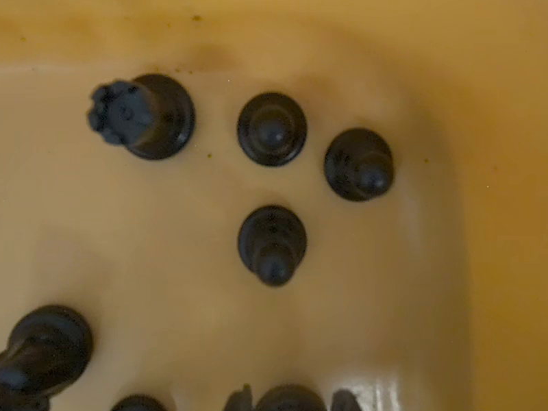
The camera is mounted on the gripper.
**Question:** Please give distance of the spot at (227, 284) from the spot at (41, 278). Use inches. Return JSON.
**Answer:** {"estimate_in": 1.7}

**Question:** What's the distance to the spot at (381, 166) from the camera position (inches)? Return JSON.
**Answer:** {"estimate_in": 3.4}

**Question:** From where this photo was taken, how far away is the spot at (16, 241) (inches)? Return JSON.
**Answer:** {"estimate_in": 4.4}

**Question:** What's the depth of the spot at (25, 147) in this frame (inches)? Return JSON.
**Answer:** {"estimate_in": 4.2}

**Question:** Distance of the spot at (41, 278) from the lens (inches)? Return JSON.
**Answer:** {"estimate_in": 4.4}

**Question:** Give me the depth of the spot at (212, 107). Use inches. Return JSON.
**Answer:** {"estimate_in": 4.1}

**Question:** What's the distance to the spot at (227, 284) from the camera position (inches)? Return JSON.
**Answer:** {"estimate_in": 4.4}

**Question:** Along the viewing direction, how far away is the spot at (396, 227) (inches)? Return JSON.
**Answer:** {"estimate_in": 4.3}

